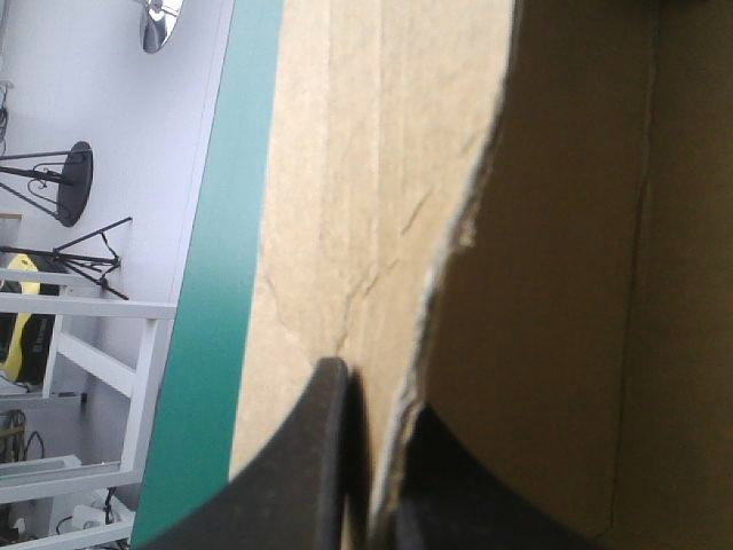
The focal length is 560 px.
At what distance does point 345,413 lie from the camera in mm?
94

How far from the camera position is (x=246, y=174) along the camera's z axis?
1.348 feet

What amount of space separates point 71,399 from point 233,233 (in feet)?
7.53

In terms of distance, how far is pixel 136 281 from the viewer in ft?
7.10

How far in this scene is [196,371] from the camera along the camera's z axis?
0.43m

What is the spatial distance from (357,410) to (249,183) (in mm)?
326

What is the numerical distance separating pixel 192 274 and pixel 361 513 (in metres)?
0.38

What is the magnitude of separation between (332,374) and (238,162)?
33.7 centimetres

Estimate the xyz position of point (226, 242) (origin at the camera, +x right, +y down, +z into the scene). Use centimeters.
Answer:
(-10.1, -0.3, 42.1)

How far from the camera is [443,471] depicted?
75 millimetres

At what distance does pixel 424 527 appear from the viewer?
6.1cm

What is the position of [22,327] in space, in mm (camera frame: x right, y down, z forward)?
(-1391, 329, 2346)

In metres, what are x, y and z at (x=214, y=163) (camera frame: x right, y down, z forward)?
(-0.114, -0.065, 0.442)

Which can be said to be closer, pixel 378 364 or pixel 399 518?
pixel 399 518

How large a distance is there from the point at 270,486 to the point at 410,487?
0.02 metres

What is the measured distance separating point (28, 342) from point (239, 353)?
94.05 inches

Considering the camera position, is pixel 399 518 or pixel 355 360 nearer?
pixel 399 518

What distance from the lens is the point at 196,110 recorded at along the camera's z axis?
2.01m

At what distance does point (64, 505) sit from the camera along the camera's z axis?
77.44 inches

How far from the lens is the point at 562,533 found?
0.06 metres

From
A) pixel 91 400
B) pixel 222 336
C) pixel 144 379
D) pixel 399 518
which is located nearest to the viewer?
pixel 399 518

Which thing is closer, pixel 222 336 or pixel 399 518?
pixel 399 518

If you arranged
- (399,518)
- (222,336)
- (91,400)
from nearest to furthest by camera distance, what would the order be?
(399,518) < (222,336) < (91,400)
